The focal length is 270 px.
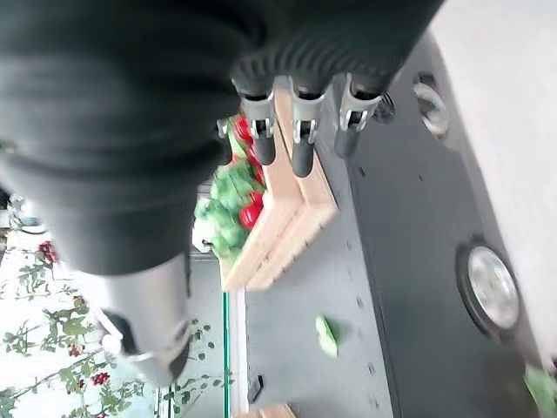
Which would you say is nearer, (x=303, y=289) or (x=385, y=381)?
(x=385, y=381)

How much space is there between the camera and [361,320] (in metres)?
0.444

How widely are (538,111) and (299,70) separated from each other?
0.857 m

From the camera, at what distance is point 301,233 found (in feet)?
1.746

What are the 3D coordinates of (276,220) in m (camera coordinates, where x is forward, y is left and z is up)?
(0.467, -0.019, 0.003)

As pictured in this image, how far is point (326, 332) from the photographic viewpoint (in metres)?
0.530

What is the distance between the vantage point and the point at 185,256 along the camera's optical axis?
0.243 ft

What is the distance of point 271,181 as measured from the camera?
44.9 centimetres

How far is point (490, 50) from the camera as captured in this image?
728 millimetres

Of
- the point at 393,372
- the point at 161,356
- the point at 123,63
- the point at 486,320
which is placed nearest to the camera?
the point at 123,63

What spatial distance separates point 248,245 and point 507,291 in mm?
609

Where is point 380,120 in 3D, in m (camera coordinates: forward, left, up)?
(0.589, -0.247, 0.217)

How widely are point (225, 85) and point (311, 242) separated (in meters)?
0.537

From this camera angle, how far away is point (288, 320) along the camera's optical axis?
2.246 ft

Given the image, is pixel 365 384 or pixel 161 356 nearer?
pixel 161 356

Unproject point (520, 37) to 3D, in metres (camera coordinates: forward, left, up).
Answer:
(0.658, -0.626, 0.452)

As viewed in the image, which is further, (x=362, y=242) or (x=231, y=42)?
(x=362, y=242)

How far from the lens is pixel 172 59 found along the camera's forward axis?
49 millimetres

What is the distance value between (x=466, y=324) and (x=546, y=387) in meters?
0.243

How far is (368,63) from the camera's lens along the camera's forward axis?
0.079m

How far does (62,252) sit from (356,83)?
0.367 ft

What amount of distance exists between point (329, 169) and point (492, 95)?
563 millimetres

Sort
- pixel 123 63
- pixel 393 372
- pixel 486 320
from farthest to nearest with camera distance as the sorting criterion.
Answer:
pixel 486 320
pixel 393 372
pixel 123 63
